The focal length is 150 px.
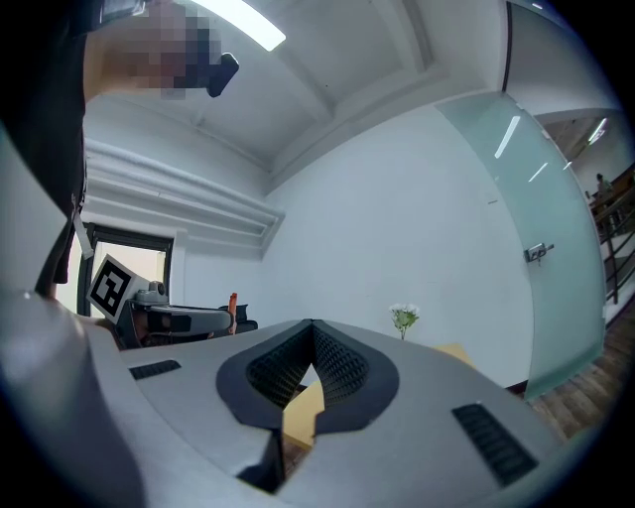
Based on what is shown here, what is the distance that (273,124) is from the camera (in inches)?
68.16

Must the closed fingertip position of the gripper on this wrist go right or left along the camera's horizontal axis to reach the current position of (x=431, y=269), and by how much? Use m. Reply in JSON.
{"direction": "right", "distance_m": 0.744}

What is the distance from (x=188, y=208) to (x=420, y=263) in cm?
214.4

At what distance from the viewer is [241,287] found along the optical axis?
1.592 metres

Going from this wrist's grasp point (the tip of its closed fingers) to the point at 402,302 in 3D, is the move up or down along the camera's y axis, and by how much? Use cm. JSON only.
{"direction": "down", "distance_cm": 30.0}

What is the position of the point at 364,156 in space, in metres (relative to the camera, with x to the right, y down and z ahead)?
(0.431, -0.867, 1.214)

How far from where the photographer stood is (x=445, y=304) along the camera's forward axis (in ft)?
2.454

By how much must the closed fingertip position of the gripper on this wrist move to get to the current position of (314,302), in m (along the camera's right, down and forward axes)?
(-0.026, 0.421, 1.223)

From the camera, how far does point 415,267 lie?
0.899m

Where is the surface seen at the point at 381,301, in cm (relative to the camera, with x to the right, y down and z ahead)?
(45.8, 36.4, 99.9)

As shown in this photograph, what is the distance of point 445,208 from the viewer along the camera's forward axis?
0.809 m

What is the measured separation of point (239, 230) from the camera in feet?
5.783

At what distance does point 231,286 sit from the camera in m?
1.508

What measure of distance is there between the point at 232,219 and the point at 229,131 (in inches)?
52.99

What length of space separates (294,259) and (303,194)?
2.346 ft

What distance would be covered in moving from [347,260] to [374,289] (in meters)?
0.310

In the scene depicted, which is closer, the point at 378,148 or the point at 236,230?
the point at 378,148

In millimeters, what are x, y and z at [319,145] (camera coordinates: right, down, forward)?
(31, -1402, 1761)

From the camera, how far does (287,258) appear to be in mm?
1608

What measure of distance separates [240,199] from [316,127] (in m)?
1.569

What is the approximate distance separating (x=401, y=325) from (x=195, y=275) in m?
1.727

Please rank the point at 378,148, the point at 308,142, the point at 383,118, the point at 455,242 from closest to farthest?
the point at 455,242, the point at 378,148, the point at 383,118, the point at 308,142

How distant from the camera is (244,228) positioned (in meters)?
1.823

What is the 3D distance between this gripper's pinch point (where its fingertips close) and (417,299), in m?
1.041

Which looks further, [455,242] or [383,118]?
[383,118]

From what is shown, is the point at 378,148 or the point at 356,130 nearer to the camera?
the point at 378,148

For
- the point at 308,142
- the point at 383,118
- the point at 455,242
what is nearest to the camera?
the point at 455,242
